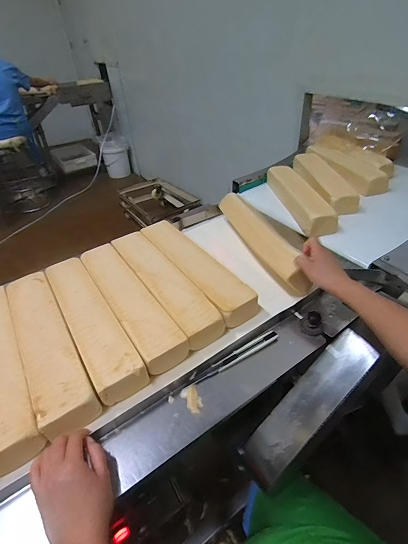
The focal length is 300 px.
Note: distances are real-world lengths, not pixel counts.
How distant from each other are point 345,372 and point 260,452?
0.214 m

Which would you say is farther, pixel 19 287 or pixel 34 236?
pixel 34 236

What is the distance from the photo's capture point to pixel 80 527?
0.319 meters

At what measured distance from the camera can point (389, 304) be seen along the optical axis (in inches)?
17.74

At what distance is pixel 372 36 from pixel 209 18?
92.1 centimetres

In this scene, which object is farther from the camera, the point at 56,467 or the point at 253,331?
the point at 253,331

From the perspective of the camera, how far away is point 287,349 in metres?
0.525

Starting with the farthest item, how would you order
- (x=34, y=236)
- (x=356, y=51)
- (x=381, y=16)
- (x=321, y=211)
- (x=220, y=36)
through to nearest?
(x=34, y=236) > (x=220, y=36) > (x=356, y=51) > (x=381, y=16) > (x=321, y=211)

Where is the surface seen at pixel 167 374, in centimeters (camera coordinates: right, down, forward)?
(-6.1, 17.1, 50.2)

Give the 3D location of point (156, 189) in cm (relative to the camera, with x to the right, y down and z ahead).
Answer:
(-43.7, -75.9, 277.0)

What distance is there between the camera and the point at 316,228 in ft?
2.447

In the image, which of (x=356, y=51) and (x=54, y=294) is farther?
(x=356, y=51)

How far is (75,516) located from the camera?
0.325 metres

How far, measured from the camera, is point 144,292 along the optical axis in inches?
22.82

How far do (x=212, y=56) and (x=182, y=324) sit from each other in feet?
5.746

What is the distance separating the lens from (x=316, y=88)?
1.247 metres

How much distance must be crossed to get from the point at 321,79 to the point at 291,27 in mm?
223

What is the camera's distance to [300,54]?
119.4 cm

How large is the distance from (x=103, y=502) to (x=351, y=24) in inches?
55.23

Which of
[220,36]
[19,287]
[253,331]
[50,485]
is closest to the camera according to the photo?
[50,485]

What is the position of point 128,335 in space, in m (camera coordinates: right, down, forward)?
(-0.127, 0.106, 0.506)

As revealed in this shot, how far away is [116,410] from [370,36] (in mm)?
1348

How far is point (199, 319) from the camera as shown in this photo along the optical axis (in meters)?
0.527
